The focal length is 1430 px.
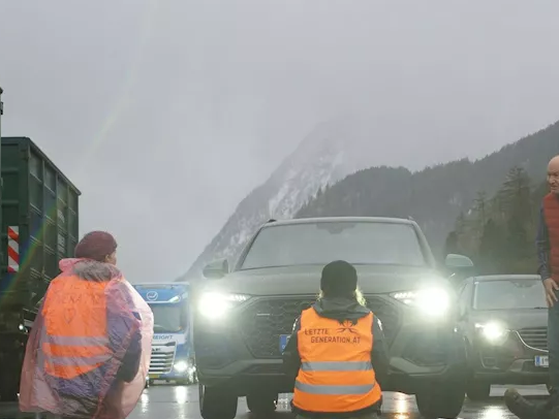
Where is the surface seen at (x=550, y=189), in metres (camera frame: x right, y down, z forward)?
(2.22, -0.17, 11.71)

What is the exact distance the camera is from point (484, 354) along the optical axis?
17.8 meters

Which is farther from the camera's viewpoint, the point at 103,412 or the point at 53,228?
the point at 53,228

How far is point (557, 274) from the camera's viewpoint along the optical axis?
1157 cm

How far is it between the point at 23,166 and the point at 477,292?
6.55 metres

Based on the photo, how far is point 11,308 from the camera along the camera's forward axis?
17637 millimetres

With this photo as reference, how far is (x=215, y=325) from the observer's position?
11.3m

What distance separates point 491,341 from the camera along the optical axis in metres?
17.9

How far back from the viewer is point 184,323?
1401 inches

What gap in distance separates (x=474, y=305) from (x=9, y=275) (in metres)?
6.21

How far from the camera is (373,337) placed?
974 centimetres

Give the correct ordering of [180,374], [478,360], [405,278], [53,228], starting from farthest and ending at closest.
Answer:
[180,374] > [53,228] > [478,360] > [405,278]

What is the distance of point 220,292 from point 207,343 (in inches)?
16.9

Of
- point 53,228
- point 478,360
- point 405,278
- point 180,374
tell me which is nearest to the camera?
point 405,278

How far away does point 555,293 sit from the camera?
1149 cm

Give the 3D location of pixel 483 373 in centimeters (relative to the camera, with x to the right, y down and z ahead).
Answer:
(252, 203, 1769)

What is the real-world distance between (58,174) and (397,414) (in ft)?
36.8

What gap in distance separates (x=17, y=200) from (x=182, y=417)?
675cm

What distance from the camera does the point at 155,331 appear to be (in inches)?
1348

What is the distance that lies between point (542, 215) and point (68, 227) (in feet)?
46.1

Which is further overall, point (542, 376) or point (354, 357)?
point (542, 376)

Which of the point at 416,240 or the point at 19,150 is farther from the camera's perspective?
the point at 19,150

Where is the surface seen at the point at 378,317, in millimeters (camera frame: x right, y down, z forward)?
(780, 848, 11227)
